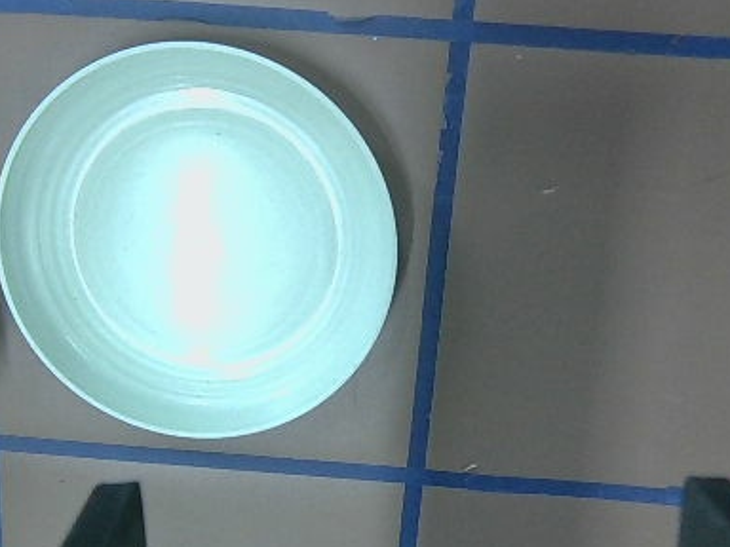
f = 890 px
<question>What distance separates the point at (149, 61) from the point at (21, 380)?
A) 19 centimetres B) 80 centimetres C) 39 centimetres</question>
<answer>A) 19 centimetres</answer>
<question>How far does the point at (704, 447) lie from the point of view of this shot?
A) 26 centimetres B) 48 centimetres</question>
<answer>B) 48 centimetres</answer>
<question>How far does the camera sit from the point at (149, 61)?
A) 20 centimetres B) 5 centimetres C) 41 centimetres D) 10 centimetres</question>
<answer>C) 41 centimetres</answer>
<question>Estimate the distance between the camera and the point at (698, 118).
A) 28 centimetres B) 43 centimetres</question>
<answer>B) 43 centimetres</answer>
